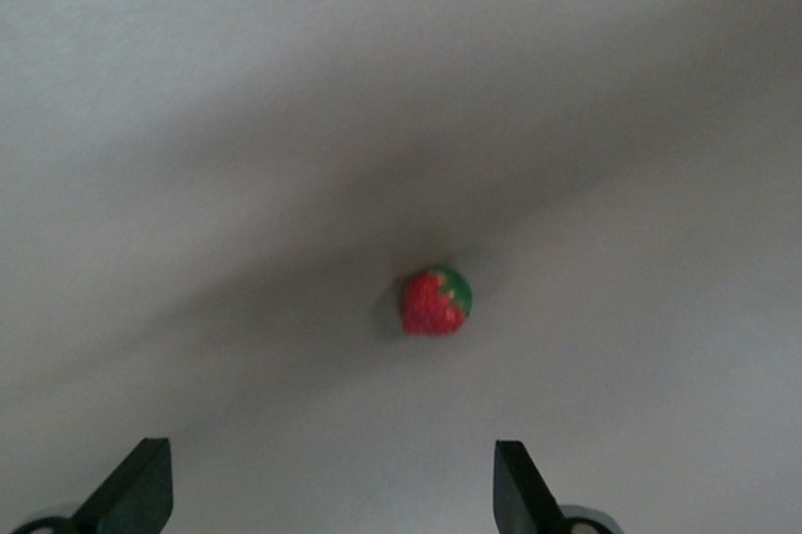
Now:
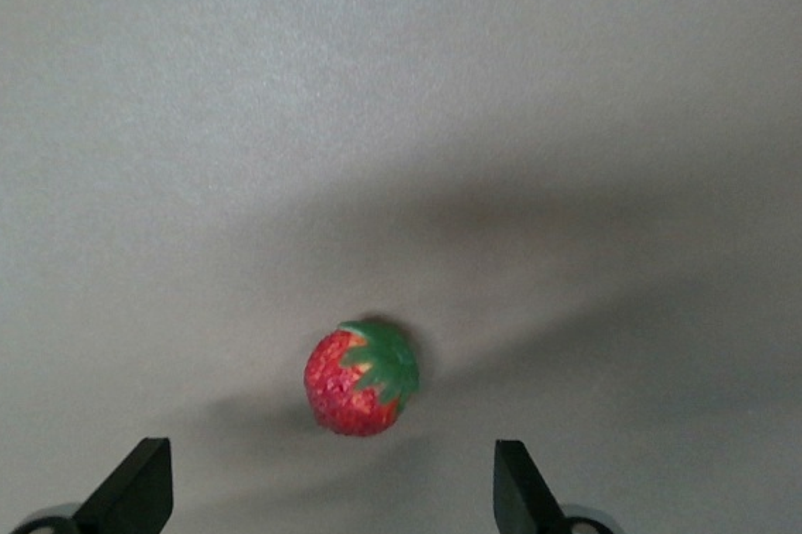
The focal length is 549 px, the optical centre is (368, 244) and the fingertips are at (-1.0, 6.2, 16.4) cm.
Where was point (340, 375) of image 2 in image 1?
[438, 302]
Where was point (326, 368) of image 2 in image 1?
[428, 298]
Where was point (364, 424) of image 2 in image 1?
[450, 328]
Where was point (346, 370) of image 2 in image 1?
[442, 299]
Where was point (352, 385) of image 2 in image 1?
[446, 306]
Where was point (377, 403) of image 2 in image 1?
[459, 315]
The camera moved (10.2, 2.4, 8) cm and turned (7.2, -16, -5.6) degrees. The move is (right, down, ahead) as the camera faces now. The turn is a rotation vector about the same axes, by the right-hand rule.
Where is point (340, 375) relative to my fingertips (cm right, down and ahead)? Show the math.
In image 1: (438, 302)
Lens distortion: small
Corrected for the turn = (438, 302) rotated by (-7.2, 16, 5.6) degrees = (597, 396)
Disparity in x = 597 - 340 = 257 px
Pixels from centre = 597 - 368 = 229 px
Depth = (focal length * move right - pixels from centre * move ahead) / disparity = (549 * 10.2 - 229 * 8) / 257 = (5599.8 - 1832) / 257 = 3767.8 / 257 = 14.7 cm
Right of the camera = (x - centre x) * depth / focal length = (340 - 368) * 14.7 / 549 = -0.7 cm
Down from the camera = (y - centre y) * depth / focal length = (375 - 244) * 14.7 / 549 = 3.5 cm
From the fingertips = (right, down, depth) - fingertips = (-0.7, 3.5, 14.7) - (-1.0, 6.2, 16.4) = (0.3, -2.7, -1.7) cm
If I closed now, would that point be between the fingertips? no
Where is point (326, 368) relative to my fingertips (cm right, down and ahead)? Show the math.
In image 1: (428, 298)
Lens distortion: small
Corrected for the turn = (428, 298) rotated by (-7.2, 16, 5.6) degrees = (586, 390)
Disparity in x = 586 - 326 = 260 px
Pixels from centre = 586 - 368 = 218 px
Depth = (focal length * move right - pixels from centre * move ahead) / disparity = (549 * 10.2 - 218 * 8) / 260 = (5599.8 - 1744) / 260 = 3855.8 / 260 = 14.8 cm
Right of the camera = (x - centre x) * depth / focal length = (326 - 368) * 14.8 / 549 = -1.1 cm
Down from the camera = (y - centre y) * depth / focal length = (368 - 244) * 14.8 / 549 = 3.3 cm
From the fingertips = (right, down, depth) - fingertips = (-1.1, 3.3, 14.8) - (-1.0, 6.2, 16.4) = (-0.1, -2.9, -1.6) cm
If I closed now, would that point be between the fingertips? no
